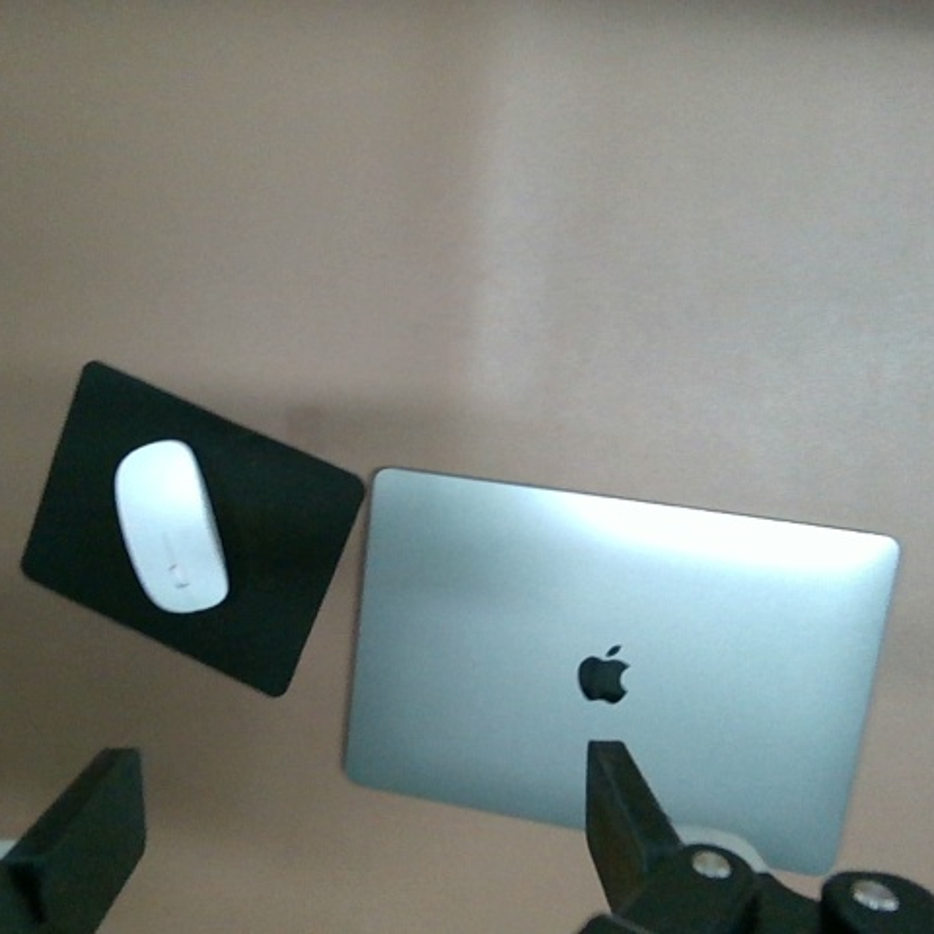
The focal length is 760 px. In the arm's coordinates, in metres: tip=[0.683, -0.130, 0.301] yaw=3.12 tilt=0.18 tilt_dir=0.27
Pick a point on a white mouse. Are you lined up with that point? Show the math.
White mouse: at (168, 528)
Where the gripper would land: (485, 509)
Gap right in the image ≈ -0.198 m
Gap up in the image ≈ -0.011 m
Image right, in the arm's axes = (cos(yaw), sin(yaw)) = (cos(3.12), sin(3.12)) = (-1.000, 0.022)
Image up, in the arm's axes = (-sin(yaw), cos(yaw)) = (-0.022, -1.000)
Move = gap right × image right + gap up × image up = -0.198 × (-1.000, 0.022) + (-0.011) × (-0.022, -1.000) = (0.198, 0.007) m
New position = tip + move = (0.683, -0.130) + (0.198, 0.007) = (0.881, -0.123) m
Distance to move = √(0.198² + 0.007²) = 0.198 m
Lined up (within 0.02 m)? 0.198 ≥ 0.02, so no
